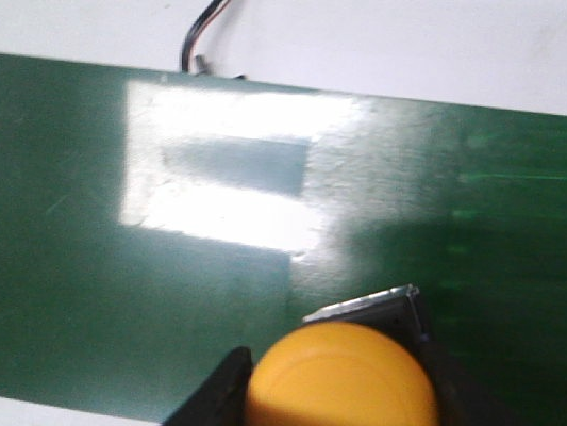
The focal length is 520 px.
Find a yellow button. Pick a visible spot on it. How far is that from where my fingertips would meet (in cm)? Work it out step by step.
Where the fingertips would meet: pixel (345, 387), depth ≈ 11.7 cm
Yellow button: pixel (343, 416), depth ≈ 9.2 cm
Ahead = object depth − fingertip depth = 9.2 − 11.7 = -2.5 cm
Right of the fingertips ≈ -0.1 cm
Down from the fingertips ≈ -0.1 cm
Distance = √(ahead² + right² + down²) = √((-2.5)² + (-0.1)² + (-0.1)²) = 2.5 cm
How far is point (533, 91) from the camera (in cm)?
28.0
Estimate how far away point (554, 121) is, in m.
0.210
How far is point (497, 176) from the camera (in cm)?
21.3
